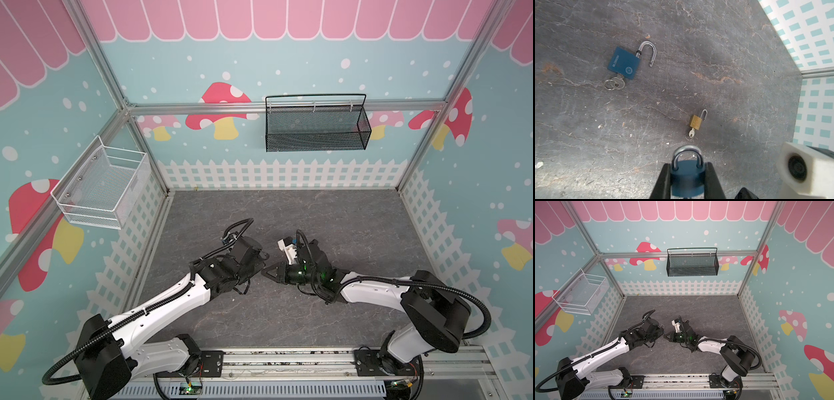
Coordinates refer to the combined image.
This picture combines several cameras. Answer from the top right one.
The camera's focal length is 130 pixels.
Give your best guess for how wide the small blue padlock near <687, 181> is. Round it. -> 2 centimeters
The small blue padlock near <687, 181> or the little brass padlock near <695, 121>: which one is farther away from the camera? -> The little brass padlock
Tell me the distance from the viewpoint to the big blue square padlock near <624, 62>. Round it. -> 20 centimeters
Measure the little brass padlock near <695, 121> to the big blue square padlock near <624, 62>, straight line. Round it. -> 17 centimeters
